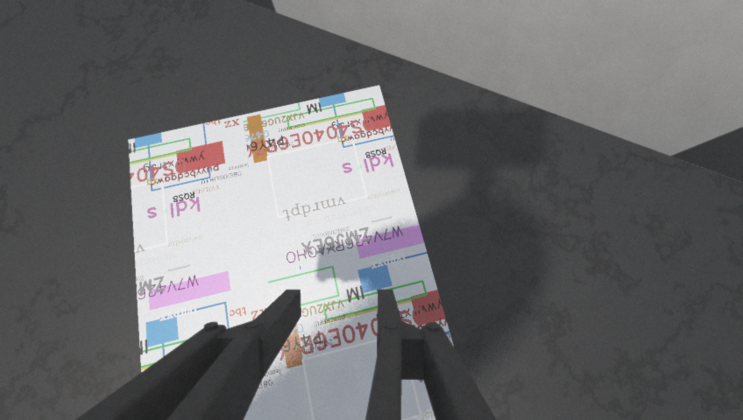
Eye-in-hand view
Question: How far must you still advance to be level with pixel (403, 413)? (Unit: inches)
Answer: 1.3

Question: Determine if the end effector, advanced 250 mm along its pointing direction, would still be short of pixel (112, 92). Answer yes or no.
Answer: No

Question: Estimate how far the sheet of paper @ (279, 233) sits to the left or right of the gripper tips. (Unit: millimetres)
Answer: 55 left

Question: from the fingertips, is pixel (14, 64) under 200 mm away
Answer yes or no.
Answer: No

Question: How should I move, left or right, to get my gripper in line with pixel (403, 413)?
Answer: right

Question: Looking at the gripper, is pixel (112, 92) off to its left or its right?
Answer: left

